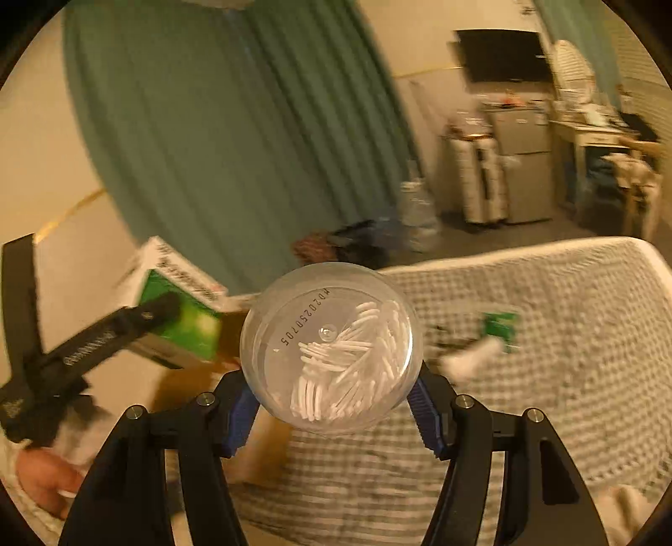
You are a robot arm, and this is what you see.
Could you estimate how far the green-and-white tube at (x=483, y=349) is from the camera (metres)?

0.33 m

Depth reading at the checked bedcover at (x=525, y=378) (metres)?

0.28 m

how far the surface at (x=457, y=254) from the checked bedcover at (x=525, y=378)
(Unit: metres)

1.30 m

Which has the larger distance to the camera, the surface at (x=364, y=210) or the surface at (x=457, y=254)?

the surface at (x=364, y=210)

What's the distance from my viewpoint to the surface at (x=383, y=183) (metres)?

1.94 m

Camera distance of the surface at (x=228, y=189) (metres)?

1.15 m

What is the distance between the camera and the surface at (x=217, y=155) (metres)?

1.09 m

